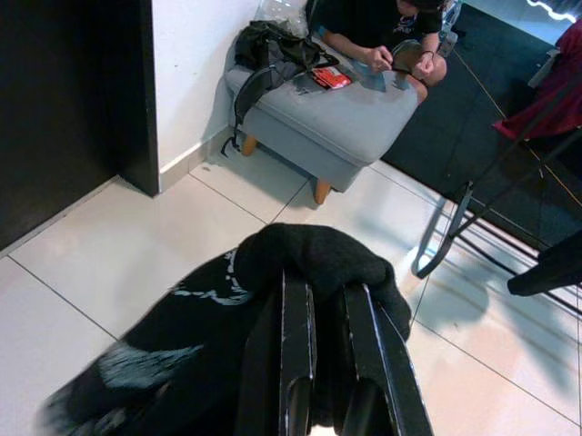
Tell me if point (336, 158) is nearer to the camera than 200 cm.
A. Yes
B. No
A. Yes

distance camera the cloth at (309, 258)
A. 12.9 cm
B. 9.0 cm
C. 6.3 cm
B. 9.0 cm

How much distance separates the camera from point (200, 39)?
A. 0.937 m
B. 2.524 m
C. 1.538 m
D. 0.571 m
A. 0.937 m

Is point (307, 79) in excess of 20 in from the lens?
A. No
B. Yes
B. Yes

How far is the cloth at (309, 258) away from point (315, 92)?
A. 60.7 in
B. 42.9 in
B. 42.9 in

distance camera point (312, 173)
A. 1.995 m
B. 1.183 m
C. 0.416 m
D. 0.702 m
B. 1.183 m

